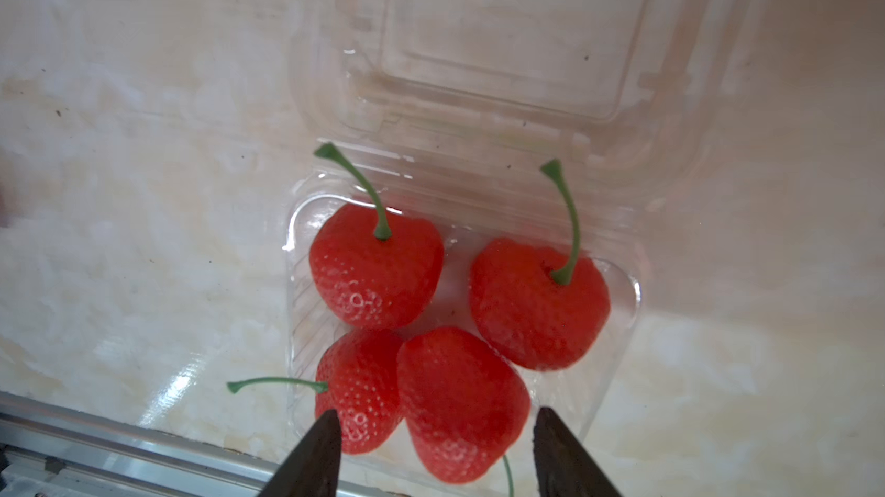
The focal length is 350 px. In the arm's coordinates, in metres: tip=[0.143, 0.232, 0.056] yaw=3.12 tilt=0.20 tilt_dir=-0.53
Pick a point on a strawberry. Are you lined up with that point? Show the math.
Strawberry: pixel (464, 396)
Spot straight below the gripper: (435, 420)
Gap right in the picture ~ 0.007 m
Gap up in the picture ~ 0.005 m
Picture right, in the arm's axes = (cos(yaw), sin(yaw)) = (cos(3.12), sin(3.12)) = (-1.000, 0.022)
Picture up, in the arm's axes = (-sin(yaw), cos(yaw)) = (-0.022, -1.000)
Move = gap right * picture right + gap up * picture up = 0.007 * (-1.000, 0.022) + 0.005 * (-0.022, -1.000) = (-0.007, -0.005) m
Target = tip + move = (0.143, 0.232) + (-0.007, -0.005) = (0.136, 0.227) m
Distance to move = sqrt((-0.007)**2 + (-0.005)**2) = 0.009 m
Lined up (within 0.02 m)? 0.009 < 0.02, so yes
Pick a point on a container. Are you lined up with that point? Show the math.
Container: pixel (492, 50)
Spot straight below the gripper: (435, 420)
Gap right in the picture ~ 0.008 m
Gap up in the picture ~ 0.092 m
Picture right, in the arm's axes = (cos(yaw), sin(yaw)) = (cos(3.12), sin(3.12)) = (-1.000, 0.022)
Picture up, in the arm's axes = (-sin(yaw), cos(yaw)) = (-0.022, -1.000)
Move = gap right * picture right + gap up * picture up = 0.008 * (-1.000, 0.022) + 0.092 * (-0.022, -1.000) = (-0.010, -0.092) m
Target = tip + move = (0.143, 0.232) + (-0.010, -0.092) = (0.133, 0.140) m
Distance to move = sqrt((-0.010)**2 + (-0.092)**2) = 0.093 m
Lined up (within 0.02 m)? 0.093 >= 0.02, so no
